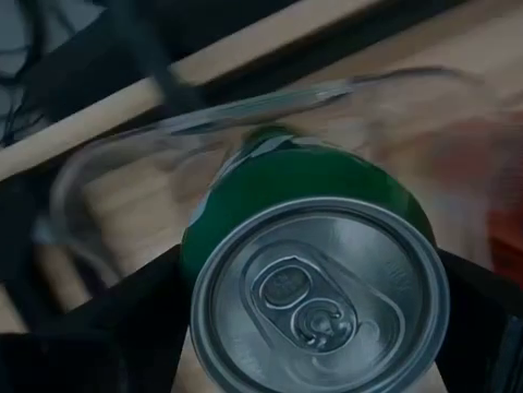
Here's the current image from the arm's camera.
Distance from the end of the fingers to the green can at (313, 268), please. 3.7 cm
